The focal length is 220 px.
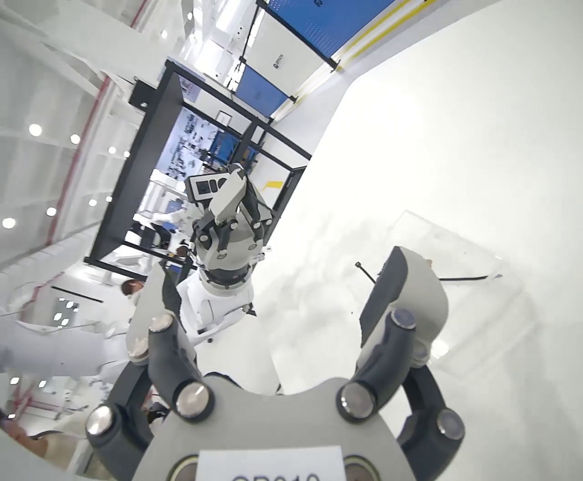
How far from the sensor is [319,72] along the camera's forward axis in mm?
2530

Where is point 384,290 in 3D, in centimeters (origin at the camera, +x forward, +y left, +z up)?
(9.0, -4.1, -2.1)

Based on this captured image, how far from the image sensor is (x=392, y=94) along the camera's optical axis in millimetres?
372

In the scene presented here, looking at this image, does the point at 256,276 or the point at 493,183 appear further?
the point at 256,276

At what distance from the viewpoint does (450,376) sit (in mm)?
155

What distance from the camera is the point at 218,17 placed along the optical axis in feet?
12.468

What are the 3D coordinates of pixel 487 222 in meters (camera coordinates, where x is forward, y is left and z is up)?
(0.174, -0.168, 0.015)

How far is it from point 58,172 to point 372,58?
4.519m

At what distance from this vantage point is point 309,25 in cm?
192.5

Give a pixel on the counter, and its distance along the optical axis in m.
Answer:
(455, 136), 0.231 m

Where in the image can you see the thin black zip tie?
[459, 279]

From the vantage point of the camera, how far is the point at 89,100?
3133 millimetres

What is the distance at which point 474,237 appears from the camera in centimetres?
17.9

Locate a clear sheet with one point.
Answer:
(455, 236)

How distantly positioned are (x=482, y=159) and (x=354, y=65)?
8.259 ft

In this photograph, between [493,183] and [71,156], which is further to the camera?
[71,156]

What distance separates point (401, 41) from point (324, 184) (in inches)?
74.72

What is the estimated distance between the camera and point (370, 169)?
0.342 metres

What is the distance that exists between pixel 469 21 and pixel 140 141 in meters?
0.849
